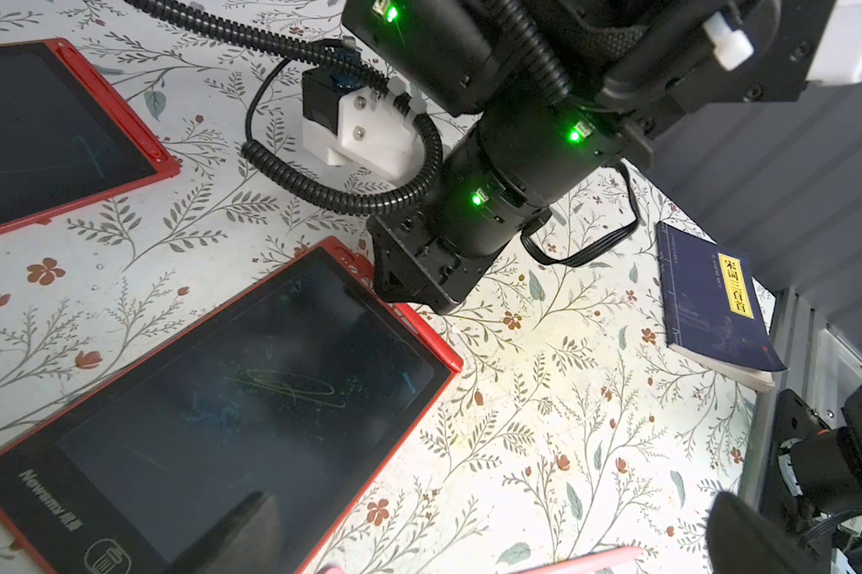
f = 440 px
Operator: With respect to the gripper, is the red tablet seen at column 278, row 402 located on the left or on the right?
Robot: left
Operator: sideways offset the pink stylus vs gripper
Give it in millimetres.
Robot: 71 right
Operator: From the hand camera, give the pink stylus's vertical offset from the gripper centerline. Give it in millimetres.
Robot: 224 down
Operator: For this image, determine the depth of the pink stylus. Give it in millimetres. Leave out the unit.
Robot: 305
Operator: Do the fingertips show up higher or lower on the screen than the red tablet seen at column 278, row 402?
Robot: lower
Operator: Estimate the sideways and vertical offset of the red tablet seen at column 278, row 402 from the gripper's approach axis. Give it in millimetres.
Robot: 131 left, then 108 down
